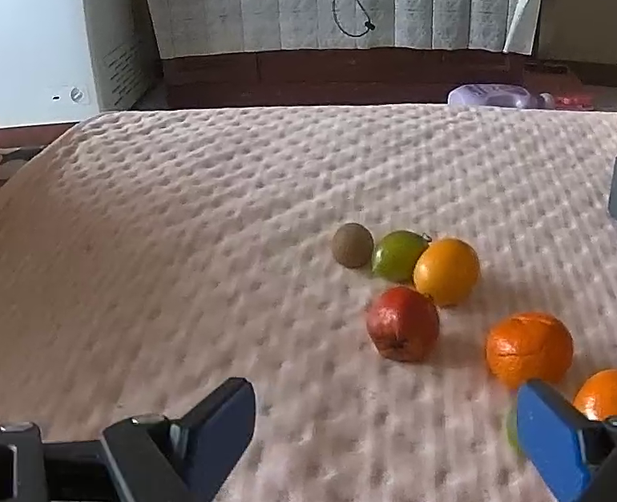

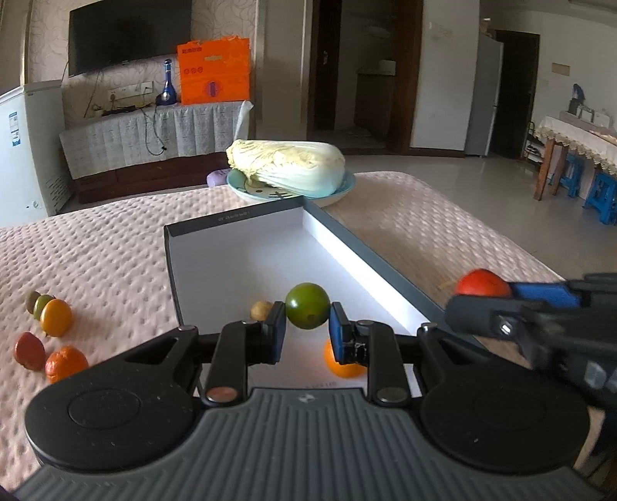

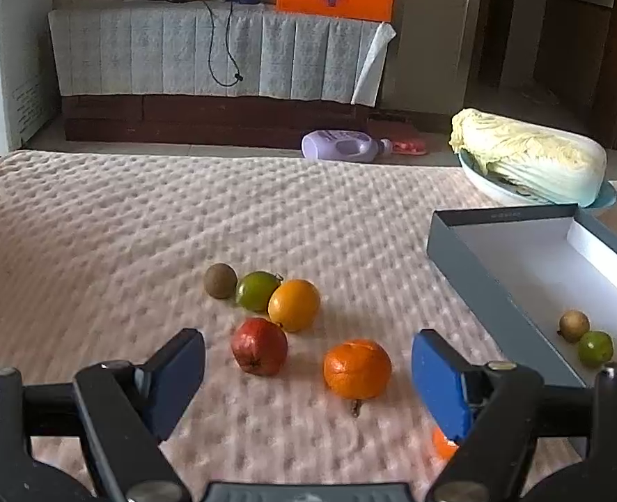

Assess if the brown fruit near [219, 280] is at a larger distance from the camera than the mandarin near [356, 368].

yep

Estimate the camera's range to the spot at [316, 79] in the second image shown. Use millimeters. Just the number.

2947

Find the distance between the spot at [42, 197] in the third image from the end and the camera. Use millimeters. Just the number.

452

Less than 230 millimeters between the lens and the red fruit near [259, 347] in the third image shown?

nope

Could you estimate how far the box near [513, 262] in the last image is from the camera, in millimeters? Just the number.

444

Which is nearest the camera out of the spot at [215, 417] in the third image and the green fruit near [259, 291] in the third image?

spot at [215, 417] in the third image

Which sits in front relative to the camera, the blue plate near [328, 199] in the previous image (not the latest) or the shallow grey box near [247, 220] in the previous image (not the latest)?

shallow grey box

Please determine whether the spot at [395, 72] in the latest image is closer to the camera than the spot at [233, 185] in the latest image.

nope

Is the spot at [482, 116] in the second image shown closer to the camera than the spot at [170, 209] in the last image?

nope

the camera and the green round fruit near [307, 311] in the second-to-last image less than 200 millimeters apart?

yep

